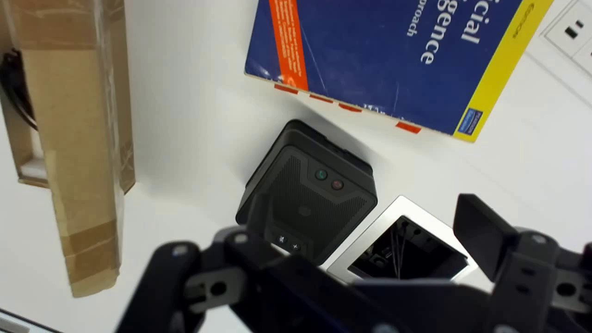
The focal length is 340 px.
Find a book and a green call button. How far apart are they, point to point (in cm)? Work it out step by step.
Book: pixel (379, 60), depth: about 31.7 cm
Green call button: pixel (321, 175), depth: about 34.1 cm
Gap across the image: about 12.0 cm
Depth gap = 34.1 - 31.7 = 2.4 cm
Straight-line distance = sqrt(gap across the image^2 + depth gap^2) = sqrt(12.0^2 + 2.4^2) = 12.2 cm
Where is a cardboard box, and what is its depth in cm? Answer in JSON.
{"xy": [76, 162], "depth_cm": 24.2}
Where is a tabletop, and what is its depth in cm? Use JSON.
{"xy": [185, 152], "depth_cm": 42.2}
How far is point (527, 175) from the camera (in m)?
0.409
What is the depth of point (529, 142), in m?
0.390
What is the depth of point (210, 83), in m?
0.380
